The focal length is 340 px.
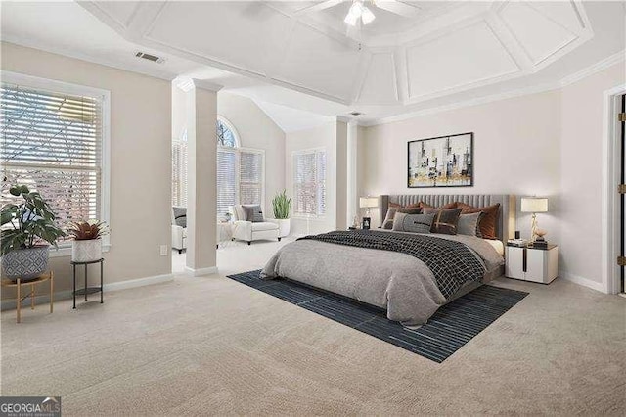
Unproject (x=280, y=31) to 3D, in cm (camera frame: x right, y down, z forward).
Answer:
(-38, -207, 397)

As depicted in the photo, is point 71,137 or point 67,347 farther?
point 71,137

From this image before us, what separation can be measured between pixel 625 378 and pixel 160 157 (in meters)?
4.72

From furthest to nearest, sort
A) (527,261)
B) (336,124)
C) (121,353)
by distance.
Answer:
(336,124) → (527,261) → (121,353)

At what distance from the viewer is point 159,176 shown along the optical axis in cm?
427

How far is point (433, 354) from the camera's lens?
2.36m

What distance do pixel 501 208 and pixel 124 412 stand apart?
16.2 ft

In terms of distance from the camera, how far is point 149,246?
421cm

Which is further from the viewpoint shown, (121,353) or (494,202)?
(494,202)

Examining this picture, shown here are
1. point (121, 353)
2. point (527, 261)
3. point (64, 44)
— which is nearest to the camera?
point (121, 353)

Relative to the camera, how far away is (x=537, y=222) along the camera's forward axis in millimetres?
4746

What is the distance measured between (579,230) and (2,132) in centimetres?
648

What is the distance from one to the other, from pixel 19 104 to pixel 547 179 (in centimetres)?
626

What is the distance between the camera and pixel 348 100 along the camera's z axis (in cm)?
541

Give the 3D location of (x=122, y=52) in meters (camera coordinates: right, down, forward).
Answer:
(-2.03, -1.67, 3.62)

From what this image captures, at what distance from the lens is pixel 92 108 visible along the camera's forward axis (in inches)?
149

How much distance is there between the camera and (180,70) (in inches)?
163

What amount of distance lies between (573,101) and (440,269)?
3.05 meters

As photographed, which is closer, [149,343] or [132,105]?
[149,343]

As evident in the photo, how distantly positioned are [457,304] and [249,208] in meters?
5.49

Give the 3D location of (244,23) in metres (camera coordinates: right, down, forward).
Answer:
(-0.75, -2.01, 3.67)

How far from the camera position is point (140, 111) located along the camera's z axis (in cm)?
408

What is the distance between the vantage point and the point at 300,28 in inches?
160
